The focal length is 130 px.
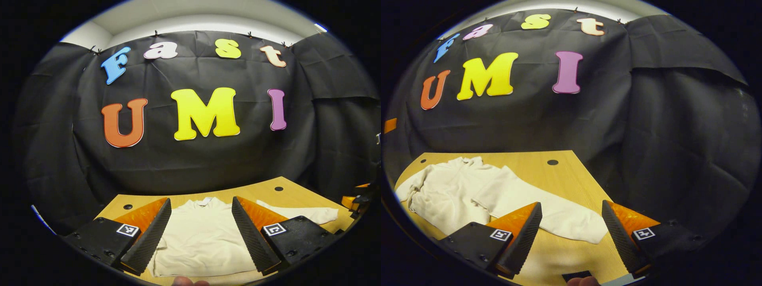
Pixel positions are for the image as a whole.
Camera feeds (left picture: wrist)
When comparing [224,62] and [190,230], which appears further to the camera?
[224,62]

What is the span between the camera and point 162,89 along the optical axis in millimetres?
655

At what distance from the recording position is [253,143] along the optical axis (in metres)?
0.690

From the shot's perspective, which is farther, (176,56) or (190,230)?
(176,56)

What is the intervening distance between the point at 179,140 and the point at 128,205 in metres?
0.516

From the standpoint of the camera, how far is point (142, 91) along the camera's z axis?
66.0 centimetres

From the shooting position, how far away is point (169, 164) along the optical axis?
694 mm

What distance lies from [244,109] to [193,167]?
0.473m

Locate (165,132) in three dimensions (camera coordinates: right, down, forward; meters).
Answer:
(-0.136, -0.067, 0.673)

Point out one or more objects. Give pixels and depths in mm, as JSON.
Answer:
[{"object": "wooden table", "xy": [260, 191], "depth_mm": 590}, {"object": "cream long-sleeved garment", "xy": [201, 238], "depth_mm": 295}]

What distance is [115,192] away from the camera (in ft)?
2.328

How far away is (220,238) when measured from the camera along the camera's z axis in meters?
0.288

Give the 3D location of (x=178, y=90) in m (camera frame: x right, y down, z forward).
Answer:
(-0.071, -0.334, 0.650)

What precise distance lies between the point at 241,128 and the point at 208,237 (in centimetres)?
63.2

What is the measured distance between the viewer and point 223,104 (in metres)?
0.657

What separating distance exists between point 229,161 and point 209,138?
19.4 centimetres

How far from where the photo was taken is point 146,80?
0.654 meters
